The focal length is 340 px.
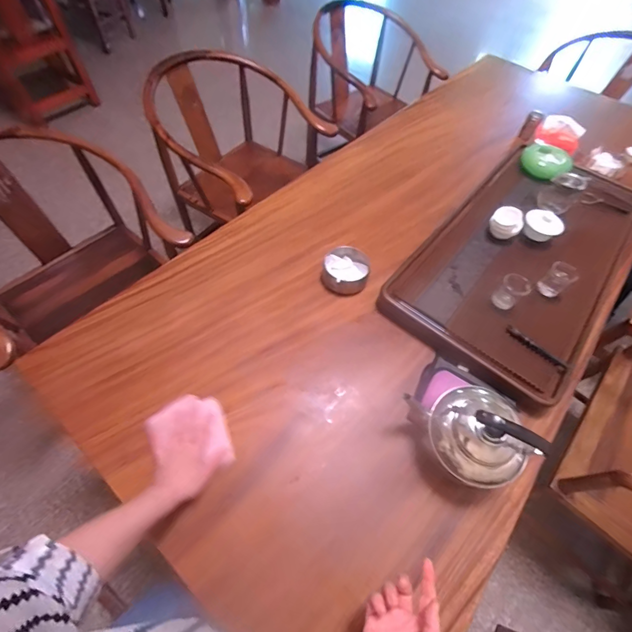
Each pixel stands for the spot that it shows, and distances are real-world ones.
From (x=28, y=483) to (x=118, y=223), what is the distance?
3.130ft

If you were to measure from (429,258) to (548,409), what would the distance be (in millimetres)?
414

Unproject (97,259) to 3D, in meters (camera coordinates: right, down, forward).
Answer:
(-0.788, -0.203, 1.226)

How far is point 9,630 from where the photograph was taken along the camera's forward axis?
0.837ft

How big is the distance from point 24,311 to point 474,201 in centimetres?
143.9

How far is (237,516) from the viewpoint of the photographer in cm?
57.6

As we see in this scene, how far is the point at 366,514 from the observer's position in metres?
0.583

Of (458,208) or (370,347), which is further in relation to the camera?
(458,208)

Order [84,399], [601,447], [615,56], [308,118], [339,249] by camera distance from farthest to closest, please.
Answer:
[615,56] > [308,118] > [601,447] > [339,249] > [84,399]

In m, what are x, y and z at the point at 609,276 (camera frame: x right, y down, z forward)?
(0.748, -0.100, 0.867)

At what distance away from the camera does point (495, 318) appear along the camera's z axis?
2.503ft

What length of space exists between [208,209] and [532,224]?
111.8 cm

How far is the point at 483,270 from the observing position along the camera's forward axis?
0.835 metres

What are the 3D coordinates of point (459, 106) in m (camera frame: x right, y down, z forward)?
(0.553, -0.807, 1.310)

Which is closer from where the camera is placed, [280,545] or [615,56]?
[280,545]

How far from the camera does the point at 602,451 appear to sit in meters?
0.970

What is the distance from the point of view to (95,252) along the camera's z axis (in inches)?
47.99

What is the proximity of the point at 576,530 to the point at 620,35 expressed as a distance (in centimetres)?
219.0

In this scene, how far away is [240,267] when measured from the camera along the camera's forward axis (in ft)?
2.815

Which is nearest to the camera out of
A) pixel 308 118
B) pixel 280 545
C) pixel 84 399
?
pixel 280 545

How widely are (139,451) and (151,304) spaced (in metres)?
0.324

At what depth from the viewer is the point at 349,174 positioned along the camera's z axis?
1.093m
